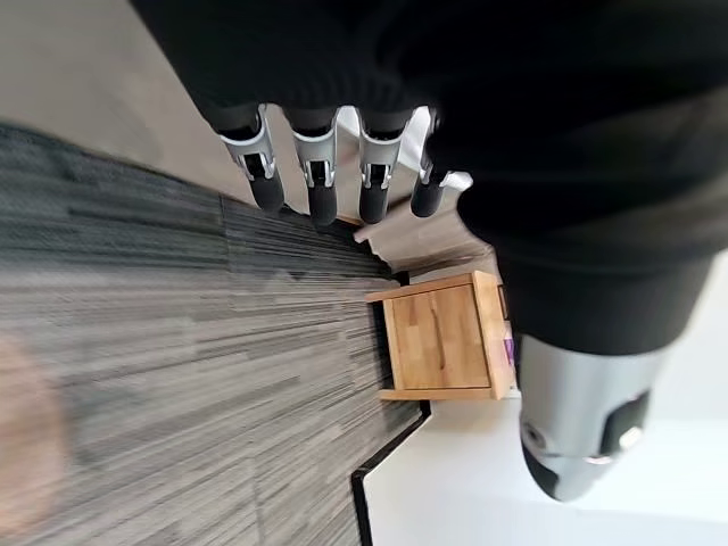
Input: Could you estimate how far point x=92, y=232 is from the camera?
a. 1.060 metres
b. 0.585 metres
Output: b
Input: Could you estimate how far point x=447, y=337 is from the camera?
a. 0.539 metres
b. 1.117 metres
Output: b
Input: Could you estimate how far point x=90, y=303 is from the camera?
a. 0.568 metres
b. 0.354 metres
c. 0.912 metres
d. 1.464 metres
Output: a
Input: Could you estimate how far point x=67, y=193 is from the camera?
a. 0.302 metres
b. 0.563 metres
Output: b
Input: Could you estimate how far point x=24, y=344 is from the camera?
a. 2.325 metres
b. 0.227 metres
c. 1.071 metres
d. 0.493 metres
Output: d
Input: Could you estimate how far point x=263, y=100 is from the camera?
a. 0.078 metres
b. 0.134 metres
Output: a
